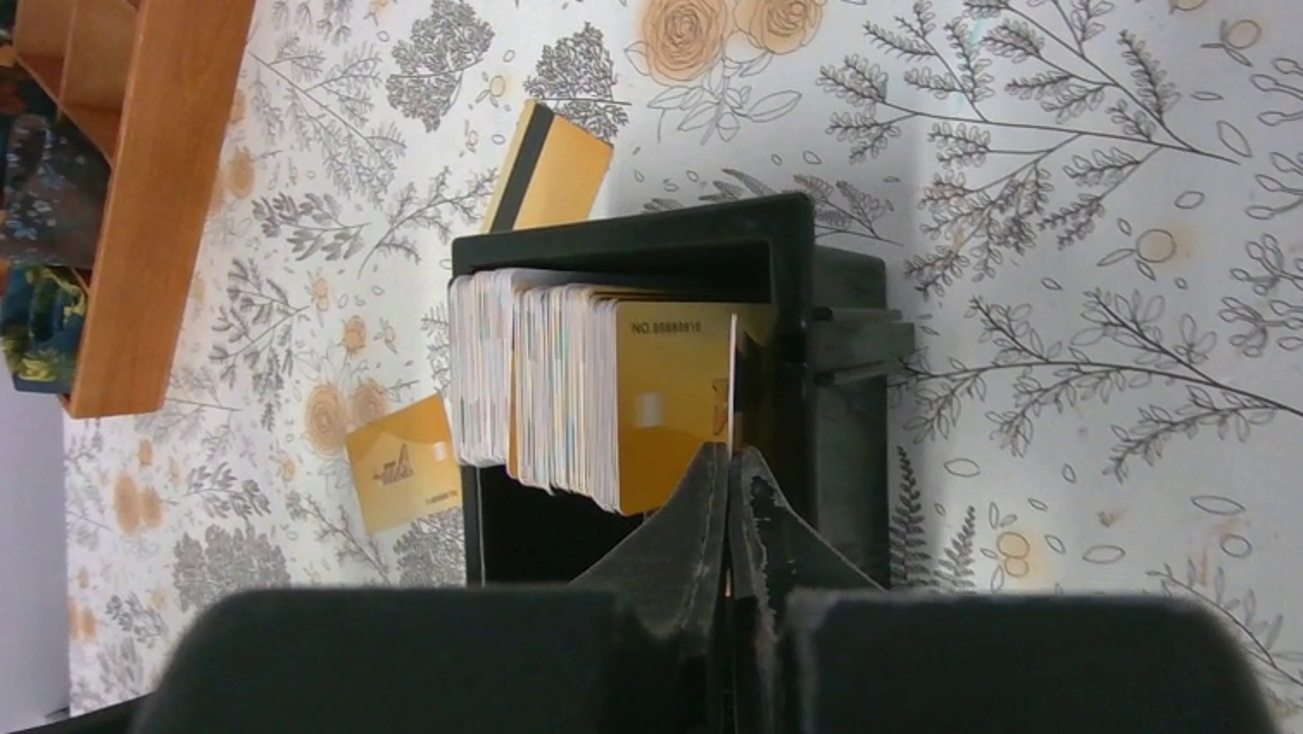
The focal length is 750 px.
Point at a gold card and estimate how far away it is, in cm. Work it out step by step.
Position in the image: (401, 446)
Edge pixels: (391, 415), (418, 518)
Size in the image = √((418 − 391)² + (518 − 415)²) = 106 px
Physical size ≈ 5.4 cm
Distance = focal length × physical size / size in the image = 750 × 5.4 / 106 = 38.2 cm
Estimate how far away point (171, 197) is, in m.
0.439
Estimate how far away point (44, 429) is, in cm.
61.9
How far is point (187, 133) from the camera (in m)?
0.427
